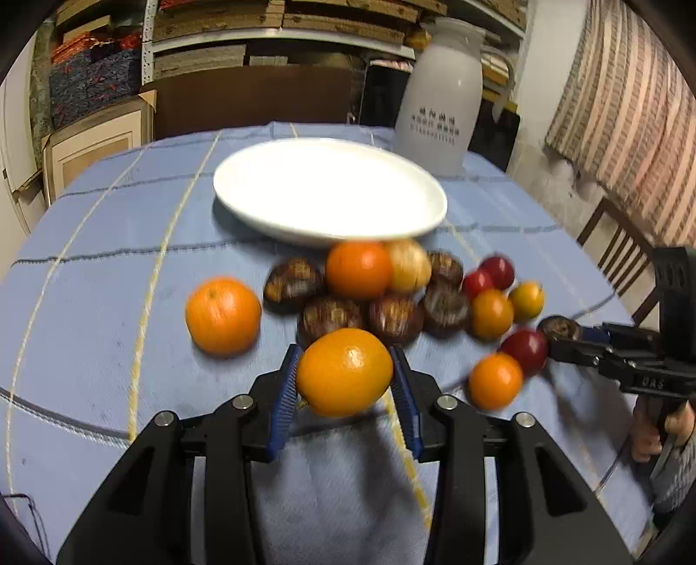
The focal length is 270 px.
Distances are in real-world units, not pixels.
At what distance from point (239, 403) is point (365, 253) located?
0.402 ft

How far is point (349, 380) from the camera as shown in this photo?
0.095 meters

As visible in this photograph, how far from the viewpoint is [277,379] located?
92 mm

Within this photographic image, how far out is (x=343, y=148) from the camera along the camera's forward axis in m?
0.361

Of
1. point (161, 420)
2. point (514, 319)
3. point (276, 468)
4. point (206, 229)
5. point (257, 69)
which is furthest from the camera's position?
point (257, 69)

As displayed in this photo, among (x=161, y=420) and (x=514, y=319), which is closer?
(x=161, y=420)

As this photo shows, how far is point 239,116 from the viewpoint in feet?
2.840

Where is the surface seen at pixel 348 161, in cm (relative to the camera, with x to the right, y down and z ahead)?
(0.7, -18.2, 36.0)

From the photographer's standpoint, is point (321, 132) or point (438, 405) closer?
point (438, 405)

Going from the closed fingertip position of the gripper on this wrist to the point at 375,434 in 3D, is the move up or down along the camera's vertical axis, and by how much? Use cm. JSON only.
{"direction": "down", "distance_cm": 4.9}

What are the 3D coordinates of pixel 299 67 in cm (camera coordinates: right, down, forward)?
(-18.2, -88.6, 80.2)

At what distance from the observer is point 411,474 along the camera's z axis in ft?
0.385

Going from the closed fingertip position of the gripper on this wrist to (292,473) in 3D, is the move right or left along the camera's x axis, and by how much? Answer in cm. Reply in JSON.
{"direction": "left", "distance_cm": 2.6}

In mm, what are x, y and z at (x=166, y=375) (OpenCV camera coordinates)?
(-111, 56, 133)

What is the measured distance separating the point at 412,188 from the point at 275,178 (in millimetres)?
174

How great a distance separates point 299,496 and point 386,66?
125.7 centimetres

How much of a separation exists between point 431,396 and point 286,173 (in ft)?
1.033

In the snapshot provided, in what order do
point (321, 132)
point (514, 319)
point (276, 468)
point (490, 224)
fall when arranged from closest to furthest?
point (276, 468) → point (514, 319) → point (490, 224) → point (321, 132)

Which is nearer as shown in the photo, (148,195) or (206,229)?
(206,229)

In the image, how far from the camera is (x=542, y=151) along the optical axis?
1.077 m

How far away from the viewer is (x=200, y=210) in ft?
0.825

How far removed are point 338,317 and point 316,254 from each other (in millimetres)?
85

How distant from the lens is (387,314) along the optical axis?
167 mm

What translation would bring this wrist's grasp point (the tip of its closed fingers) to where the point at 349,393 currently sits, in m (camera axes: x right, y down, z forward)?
(0.002, 0.005, -0.036)

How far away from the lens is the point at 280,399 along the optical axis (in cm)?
8.2

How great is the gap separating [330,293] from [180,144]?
0.467 meters

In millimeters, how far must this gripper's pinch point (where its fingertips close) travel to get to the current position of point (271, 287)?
69
